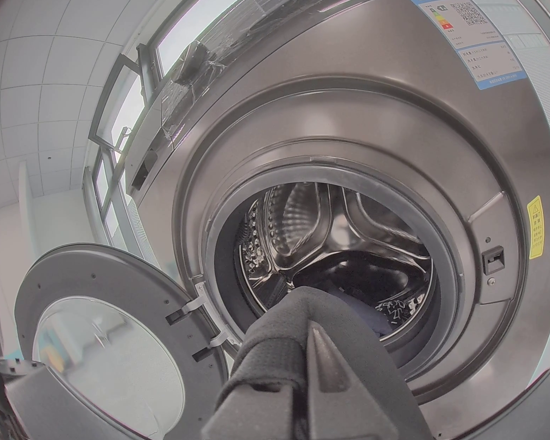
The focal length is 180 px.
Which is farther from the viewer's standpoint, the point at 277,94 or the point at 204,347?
the point at 204,347

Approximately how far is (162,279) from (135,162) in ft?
0.698

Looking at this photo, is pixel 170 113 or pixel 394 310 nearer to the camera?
pixel 170 113

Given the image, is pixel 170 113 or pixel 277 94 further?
pixel 170 113

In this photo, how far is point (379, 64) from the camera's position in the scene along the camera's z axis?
9.9 centimetres

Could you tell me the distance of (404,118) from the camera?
107mm

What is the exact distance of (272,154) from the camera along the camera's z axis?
173mm

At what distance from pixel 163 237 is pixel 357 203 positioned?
15.89 inches

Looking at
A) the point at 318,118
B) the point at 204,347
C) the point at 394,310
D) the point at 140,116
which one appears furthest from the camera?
the point at 140,116

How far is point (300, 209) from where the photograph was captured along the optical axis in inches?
19.18

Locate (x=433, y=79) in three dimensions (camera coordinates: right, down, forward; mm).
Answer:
(111, -105, 83)

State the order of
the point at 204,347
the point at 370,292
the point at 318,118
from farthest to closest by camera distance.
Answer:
the point at 370,292 > the point at 204,347 > the point at 318,118

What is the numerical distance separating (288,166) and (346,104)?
0.073 m

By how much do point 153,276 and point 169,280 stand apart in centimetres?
2.6

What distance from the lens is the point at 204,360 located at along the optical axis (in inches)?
9.72

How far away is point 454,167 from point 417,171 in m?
0.031

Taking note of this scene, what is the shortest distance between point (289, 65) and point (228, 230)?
0.199 meters

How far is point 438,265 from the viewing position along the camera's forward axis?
0.113 m

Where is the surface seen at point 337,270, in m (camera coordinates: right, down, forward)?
(0.173, 0.142, 0.484)

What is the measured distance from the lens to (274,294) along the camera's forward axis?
460 millimetres

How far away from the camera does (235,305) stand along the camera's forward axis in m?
0.284

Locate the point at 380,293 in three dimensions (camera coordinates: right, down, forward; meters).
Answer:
(0.283, 0.201, 0.425)

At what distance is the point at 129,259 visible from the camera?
0.827 feet
